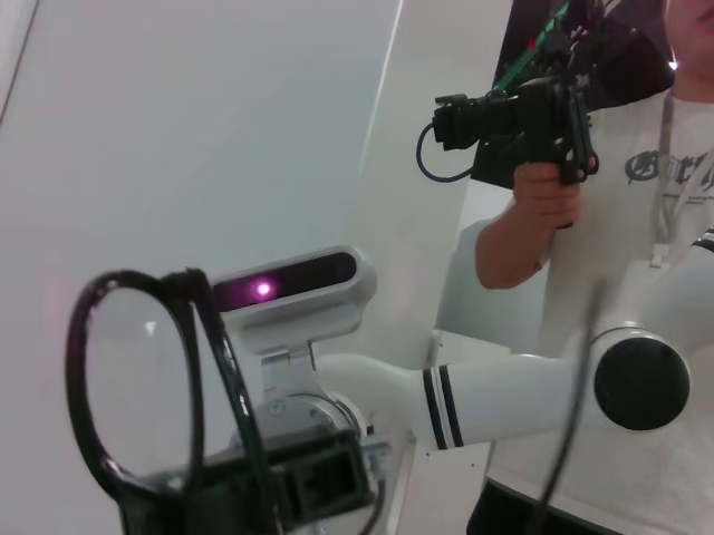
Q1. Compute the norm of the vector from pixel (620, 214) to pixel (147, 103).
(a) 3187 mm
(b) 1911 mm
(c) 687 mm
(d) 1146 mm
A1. (c) 687 mm

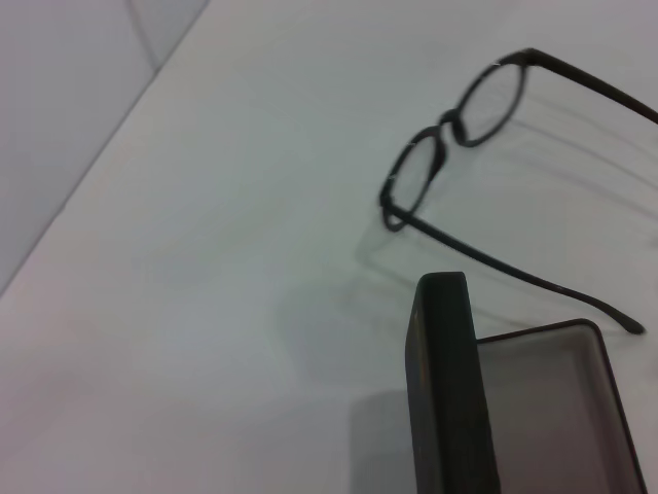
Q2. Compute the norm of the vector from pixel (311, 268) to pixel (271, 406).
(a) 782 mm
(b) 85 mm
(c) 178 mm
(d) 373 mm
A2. (b) 85 mm

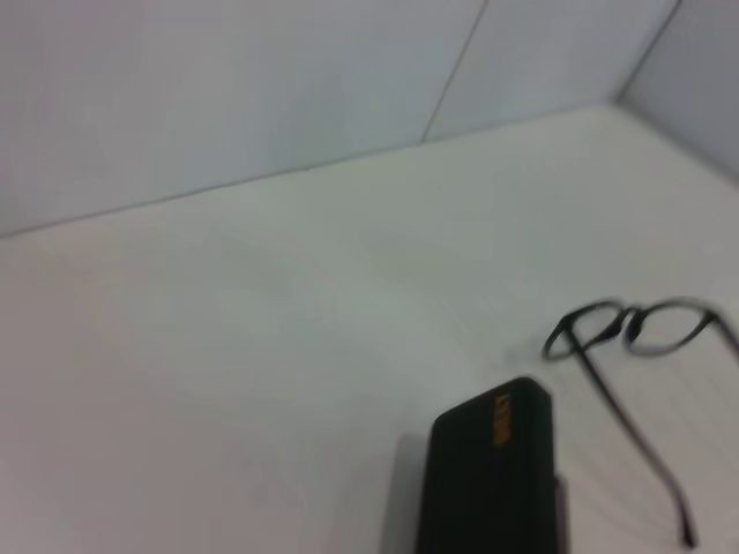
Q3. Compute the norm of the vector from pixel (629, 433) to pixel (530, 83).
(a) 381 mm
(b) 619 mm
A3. (a) 381 mm

